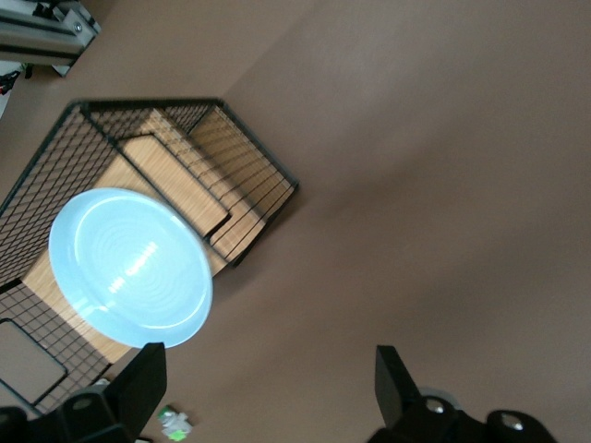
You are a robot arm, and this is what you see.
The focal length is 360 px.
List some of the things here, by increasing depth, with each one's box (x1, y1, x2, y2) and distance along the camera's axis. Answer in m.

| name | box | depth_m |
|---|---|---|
| light blue plate | [49, 188, 212, 347] | 0.366 |
| white green plastic object | [158, 405, 192, 441] | 0.703 |

